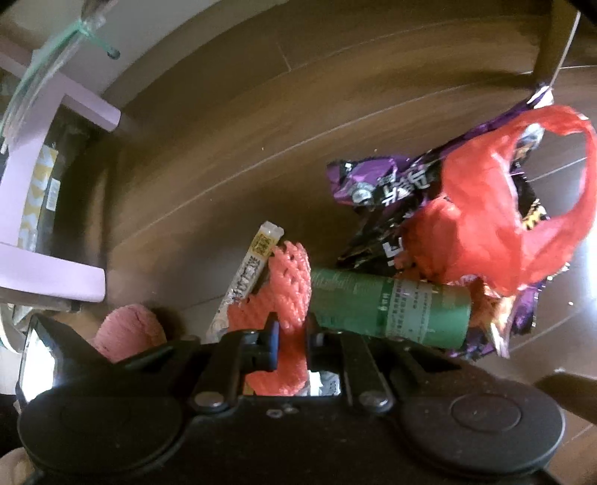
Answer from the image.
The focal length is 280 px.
1. Depth of the spot at (78, 144) from the viewer? Roughly is fine.
approx. 0.57m
2. Is the red plastic bag at (503, 208) less than 0.088m away from where the picture was taken? Answer yes or no.
no
3. Give the depth of the green cylinder relative to the camera. Roughly is fine.
approx. 0.19m
4. The spot at (195, 160) — depth? Roughly is fine.
approx. 0.39m
5. From the spot at (145, 212), how far is the purple snack bag at (373, 180)? Roughly is fine.
approx. 0.39m
